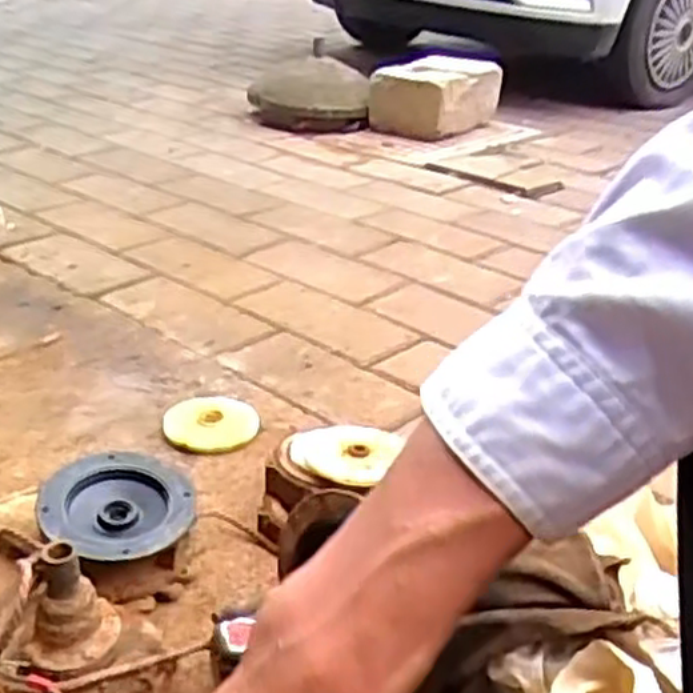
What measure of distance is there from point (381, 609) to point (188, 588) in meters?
0.673

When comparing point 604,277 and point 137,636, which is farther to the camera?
point 137,636

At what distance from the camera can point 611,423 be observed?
10.84 inches

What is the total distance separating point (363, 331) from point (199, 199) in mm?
1039

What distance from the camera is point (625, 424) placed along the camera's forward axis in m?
0.277

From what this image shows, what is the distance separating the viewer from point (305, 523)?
2.767 ft

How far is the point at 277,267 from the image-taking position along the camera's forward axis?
6.094ft

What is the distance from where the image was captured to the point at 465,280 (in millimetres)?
1770

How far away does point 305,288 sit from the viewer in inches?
68.14

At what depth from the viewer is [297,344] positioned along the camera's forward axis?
4.833ft

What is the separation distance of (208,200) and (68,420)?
50.99 inches

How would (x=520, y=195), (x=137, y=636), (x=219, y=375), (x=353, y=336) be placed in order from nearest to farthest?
(x=137, y=636)
(x=219, y=375)
(x=353, y=336)
(x=520, y=195)

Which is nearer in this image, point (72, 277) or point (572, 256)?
point (572, 256)

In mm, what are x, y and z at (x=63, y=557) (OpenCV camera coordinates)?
(-223, 167, 723)

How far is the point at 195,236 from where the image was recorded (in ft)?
6.686

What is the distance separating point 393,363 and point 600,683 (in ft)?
2.702

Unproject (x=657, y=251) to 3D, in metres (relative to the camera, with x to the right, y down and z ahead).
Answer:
(0.092, -0.028, 0.274)

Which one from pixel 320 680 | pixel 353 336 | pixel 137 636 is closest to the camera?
pixel 320 680

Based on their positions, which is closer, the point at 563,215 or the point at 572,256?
the point at 572,256

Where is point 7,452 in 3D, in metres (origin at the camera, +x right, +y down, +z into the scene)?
(-0.415, 0.130, 1.126)

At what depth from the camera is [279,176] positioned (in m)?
2.822

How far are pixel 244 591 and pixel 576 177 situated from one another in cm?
203.9

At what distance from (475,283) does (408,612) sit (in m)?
1.503
